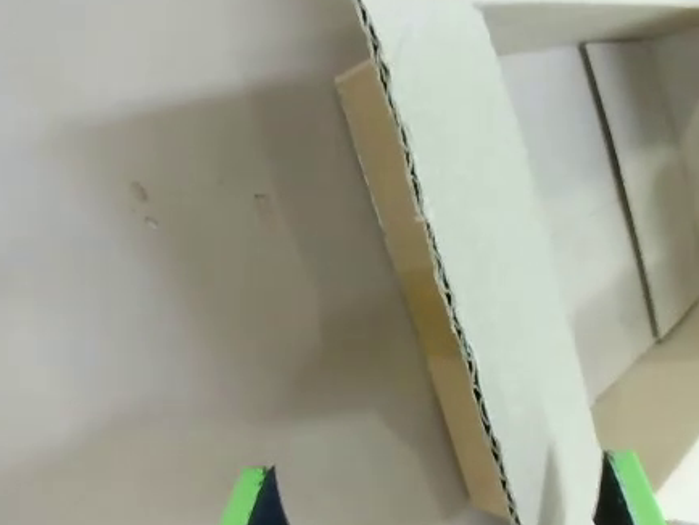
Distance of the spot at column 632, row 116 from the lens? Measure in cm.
42.9 cm
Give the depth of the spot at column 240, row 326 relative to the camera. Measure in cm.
25.6 cm
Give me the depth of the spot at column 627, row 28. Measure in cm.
36.4 cm
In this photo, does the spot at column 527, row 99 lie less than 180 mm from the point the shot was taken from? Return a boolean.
false
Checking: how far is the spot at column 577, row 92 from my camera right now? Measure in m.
0.396 m
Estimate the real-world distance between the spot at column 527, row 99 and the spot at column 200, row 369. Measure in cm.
26.7 cm
